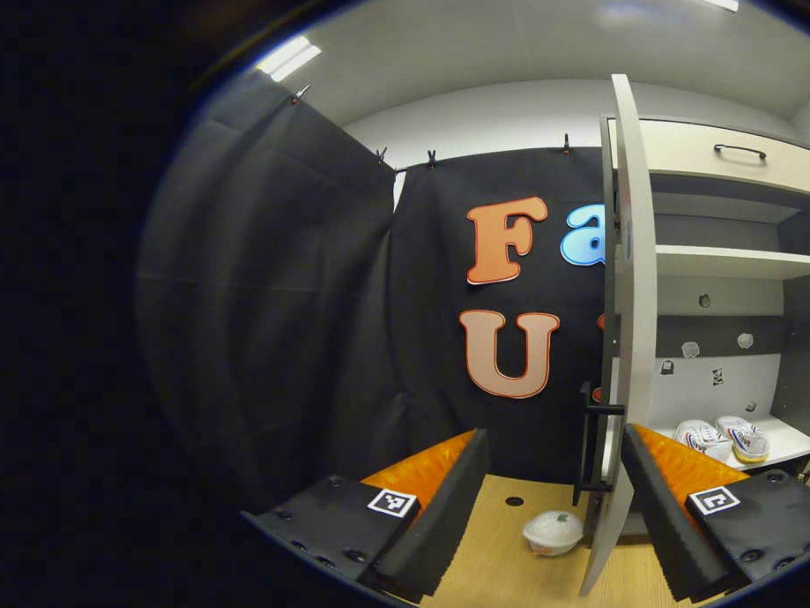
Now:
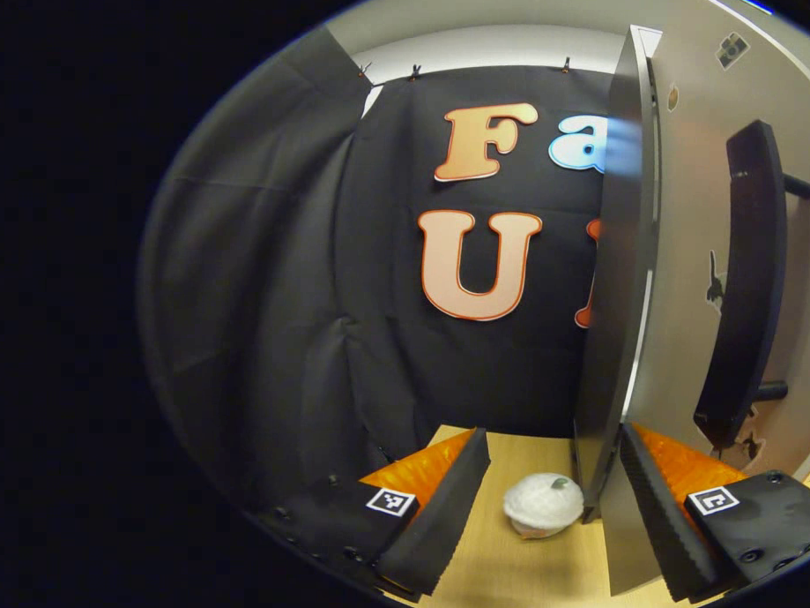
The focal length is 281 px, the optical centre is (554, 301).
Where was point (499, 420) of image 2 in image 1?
[531, 473]
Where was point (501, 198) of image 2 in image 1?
[525, 298]
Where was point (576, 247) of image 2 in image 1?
[588, 339]
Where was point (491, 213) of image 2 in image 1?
[518, 313]
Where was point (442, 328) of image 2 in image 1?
[486, 402]
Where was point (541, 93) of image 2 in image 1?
[548, 180]
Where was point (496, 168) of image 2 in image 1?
[518, 270]
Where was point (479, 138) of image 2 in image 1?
[500, 239]
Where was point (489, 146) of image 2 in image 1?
[509, 247]
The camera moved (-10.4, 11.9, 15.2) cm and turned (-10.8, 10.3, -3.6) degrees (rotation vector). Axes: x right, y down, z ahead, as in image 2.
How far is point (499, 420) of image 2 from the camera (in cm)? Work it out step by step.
Same point in image 1: (531, 473)
Lens distortion: too large to triangulate
Estimated depth ≈ 78.7 cm
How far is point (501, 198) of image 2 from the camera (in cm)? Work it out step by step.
Same point in image 1: (525, 298)
Lens distortion: too large to triangulate
Estimated depth ≈ 68.5 cm
